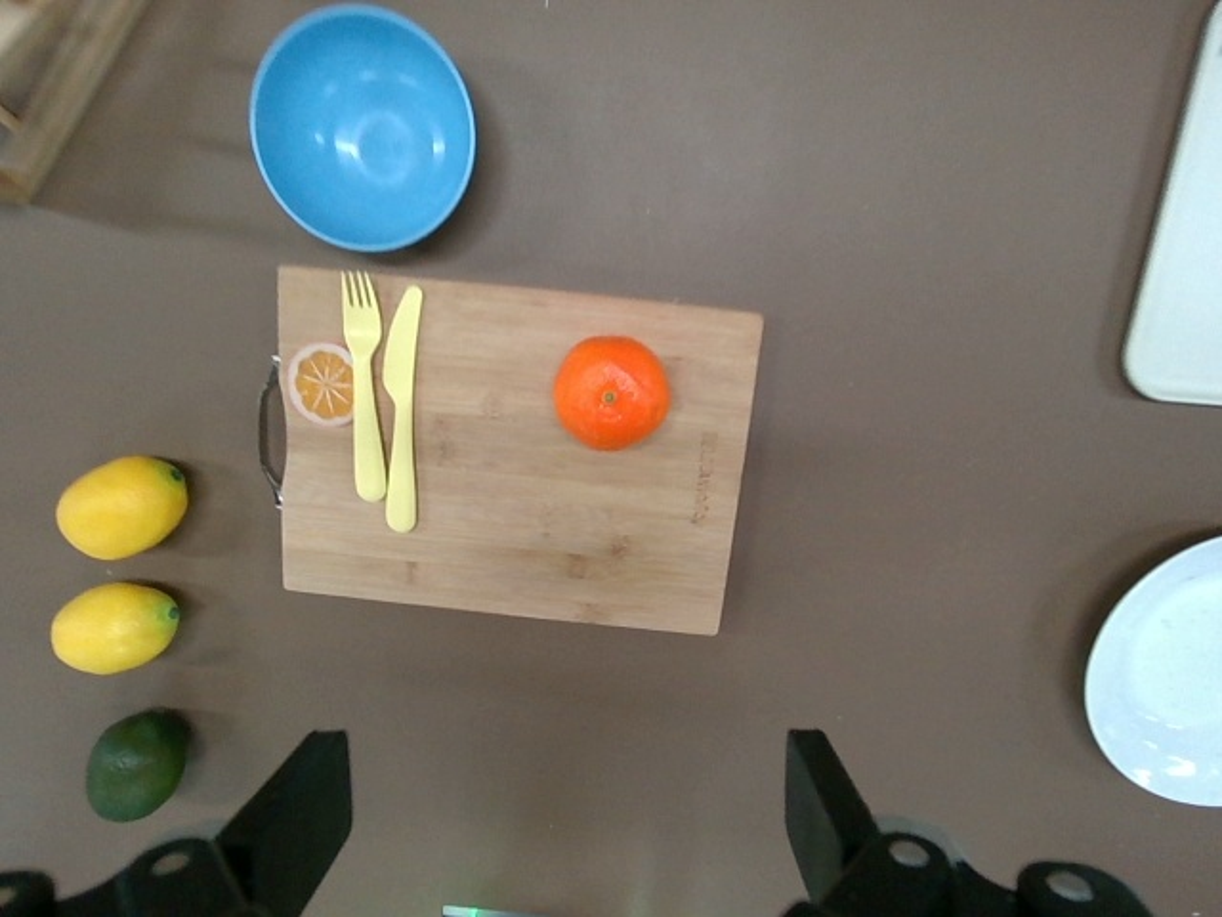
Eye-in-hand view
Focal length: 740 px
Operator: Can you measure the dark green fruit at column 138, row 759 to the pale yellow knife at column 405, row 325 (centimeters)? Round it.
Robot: Straight line: 39 cm.
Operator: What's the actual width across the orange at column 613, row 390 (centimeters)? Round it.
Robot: Just about 7 cm.
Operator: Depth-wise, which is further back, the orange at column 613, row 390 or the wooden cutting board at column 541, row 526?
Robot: the wooden cutting board
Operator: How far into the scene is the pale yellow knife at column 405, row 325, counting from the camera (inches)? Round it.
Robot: The camera is 20 in from the pale yellow knife at column 405, row 325.
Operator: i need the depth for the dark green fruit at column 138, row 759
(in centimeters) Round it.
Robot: Depth: 55 cm.
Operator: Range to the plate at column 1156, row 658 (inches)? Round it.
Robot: 22 in, roughly.
